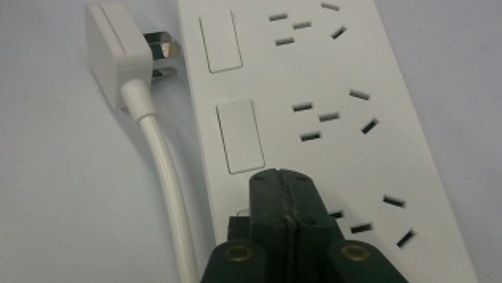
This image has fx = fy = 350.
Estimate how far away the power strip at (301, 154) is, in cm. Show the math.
Actual span ≈ 8.5 cm
Opposite edges: (208, 189), (415, 113)
Span in the image = √((415 - 208)² + (189 - 113)²) = 221 px
Depth = focal length × actual span / span in the image = 350 × 8.5 / 221 = 13.5 cm
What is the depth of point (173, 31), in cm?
17.6
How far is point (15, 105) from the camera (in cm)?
16.8
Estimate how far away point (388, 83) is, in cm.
13.6
